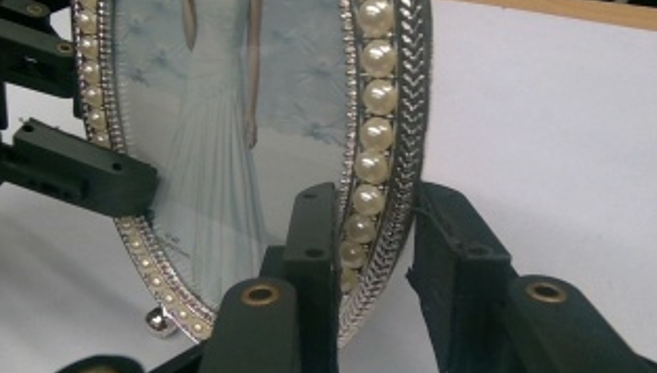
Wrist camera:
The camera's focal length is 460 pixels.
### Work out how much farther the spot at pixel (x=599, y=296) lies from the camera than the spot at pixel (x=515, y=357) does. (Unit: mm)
around 110 millimeters

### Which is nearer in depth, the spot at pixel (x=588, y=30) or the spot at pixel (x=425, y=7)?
the spot at pixel (x=425, y=7)

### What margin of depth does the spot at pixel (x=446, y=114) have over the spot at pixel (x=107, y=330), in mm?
around 90 millimeters

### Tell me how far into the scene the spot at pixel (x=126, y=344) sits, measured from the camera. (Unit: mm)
around 180 millimeters

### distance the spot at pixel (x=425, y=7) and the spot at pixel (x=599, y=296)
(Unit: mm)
around 151 millimeters

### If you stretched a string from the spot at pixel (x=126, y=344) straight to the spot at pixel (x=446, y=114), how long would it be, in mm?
around 208 millimeters

